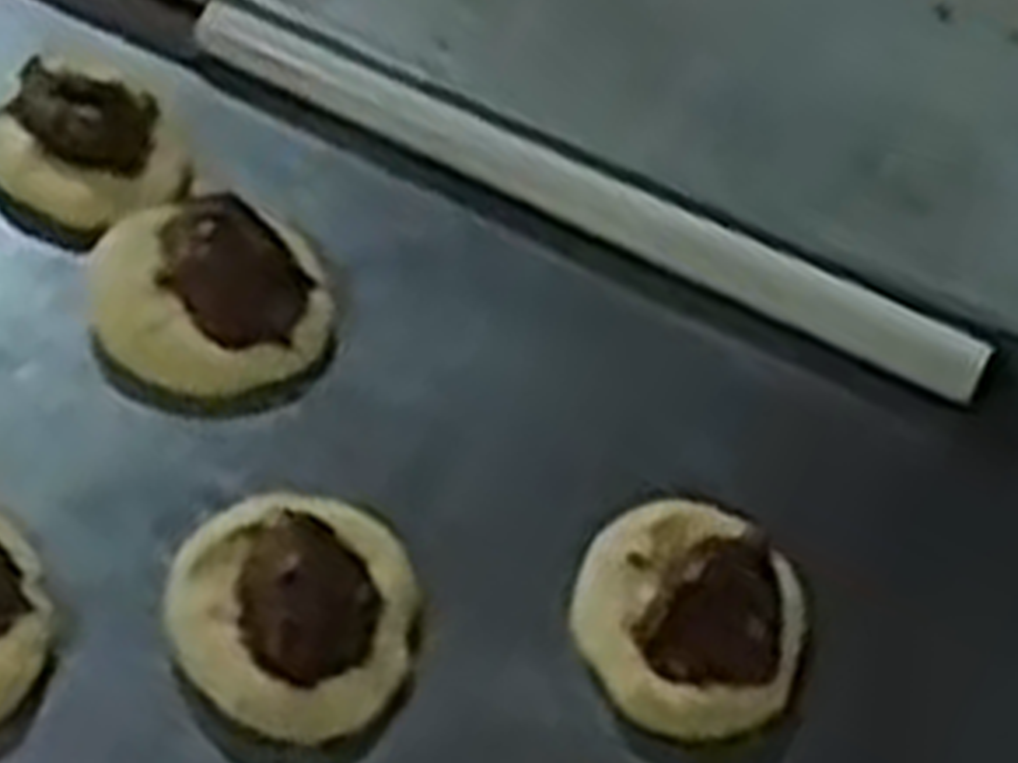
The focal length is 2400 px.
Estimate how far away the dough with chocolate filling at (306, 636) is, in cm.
67.7
